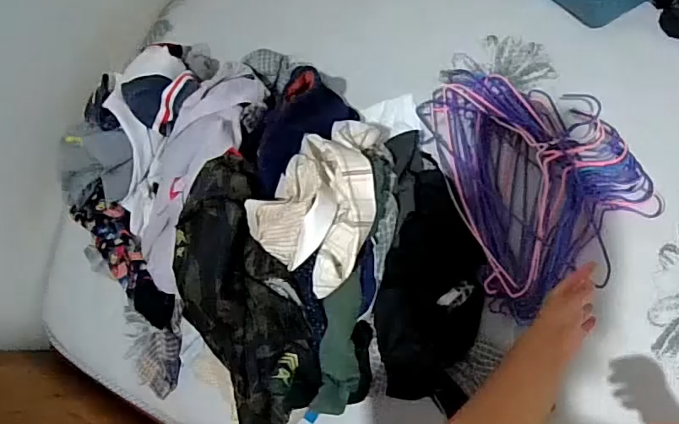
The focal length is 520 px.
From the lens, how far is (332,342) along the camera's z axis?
677 millimetres

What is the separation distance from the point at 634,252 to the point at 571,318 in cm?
29.3

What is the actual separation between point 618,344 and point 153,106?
0.941 metres

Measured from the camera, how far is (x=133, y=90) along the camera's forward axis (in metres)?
0.980

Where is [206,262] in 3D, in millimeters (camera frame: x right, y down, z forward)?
(-172, 55, 650)

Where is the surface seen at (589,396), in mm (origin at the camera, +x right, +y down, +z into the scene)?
(382, 282, 694)

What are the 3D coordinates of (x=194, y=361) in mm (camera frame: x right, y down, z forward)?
(-282, 255, 920)

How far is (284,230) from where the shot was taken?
64.2 cm

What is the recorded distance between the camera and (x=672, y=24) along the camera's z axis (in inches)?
31.33

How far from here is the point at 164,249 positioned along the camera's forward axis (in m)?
0.897

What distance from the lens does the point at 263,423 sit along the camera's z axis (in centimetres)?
63.3

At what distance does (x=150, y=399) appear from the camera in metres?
0.986

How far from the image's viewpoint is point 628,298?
0.712m

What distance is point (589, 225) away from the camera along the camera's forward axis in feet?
2.472
